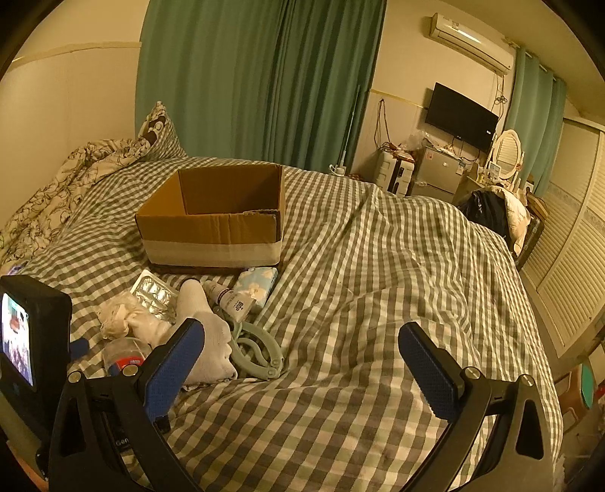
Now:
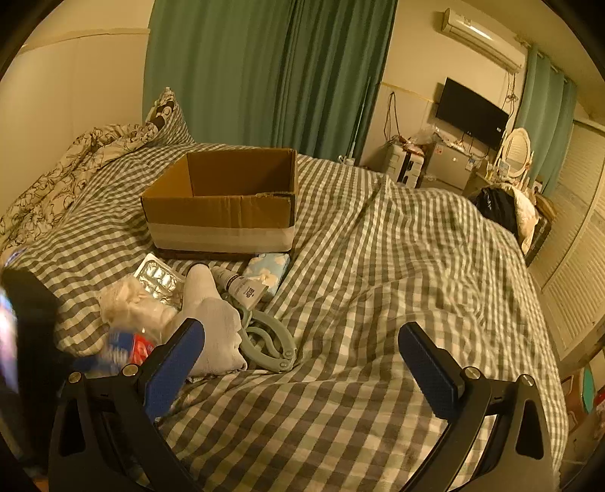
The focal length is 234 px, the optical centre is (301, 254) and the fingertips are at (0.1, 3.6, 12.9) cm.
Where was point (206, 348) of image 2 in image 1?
[204, 351]
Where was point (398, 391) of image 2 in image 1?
[375, 395]
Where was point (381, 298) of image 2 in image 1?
[364, 308]
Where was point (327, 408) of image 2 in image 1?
[309, 412]
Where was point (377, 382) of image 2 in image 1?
[356, 387]
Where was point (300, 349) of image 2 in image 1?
[287, 358]
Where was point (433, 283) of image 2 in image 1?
[415, 292]
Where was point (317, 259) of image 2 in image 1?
[304, 271]
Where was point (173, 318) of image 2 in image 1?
[167, 331]
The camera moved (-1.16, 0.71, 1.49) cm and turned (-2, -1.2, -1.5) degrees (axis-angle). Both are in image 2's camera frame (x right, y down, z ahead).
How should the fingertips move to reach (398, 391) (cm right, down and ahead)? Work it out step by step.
Match in image 1: (375, 395)
Lens distortion: too large to triangulate
Depth ≈ 13.0 cm
Right of the camera ≈ 6.6 cm
Down from the camera ≈ 9.4 cm
From the fingertips = (right, down, depth) - fingertips = (6.6, 9.4, 13.0) - (0.1, 3.6, 12.9) = (6.5, 5.8, 0.1) cm
Would the fingertips close on that exact spot? no
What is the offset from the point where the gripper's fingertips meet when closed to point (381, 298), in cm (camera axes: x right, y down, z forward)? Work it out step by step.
Match in image 1: (364, 308)
Lens distortion: too large to triangulate
Depth ≈ 23.6 cm
Right of the camera ≈ 8.5 cm
Down from the camera ≈ 4.7 cm
From the fingertips = (right, down, depth) - fingertips = (8.5, 4.7, 23.6) - (0.1, 3.6, 12.9) = (8.4, 1.1, 10.7) cm
Would the fingertips close on that exact spot? no
